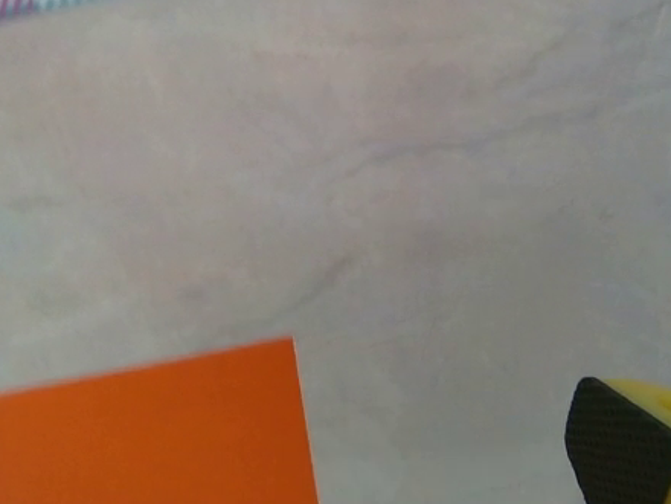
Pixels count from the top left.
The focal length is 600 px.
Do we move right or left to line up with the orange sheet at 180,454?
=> left
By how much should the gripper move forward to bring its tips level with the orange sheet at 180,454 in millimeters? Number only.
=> 96
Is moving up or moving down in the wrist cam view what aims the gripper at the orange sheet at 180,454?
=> down
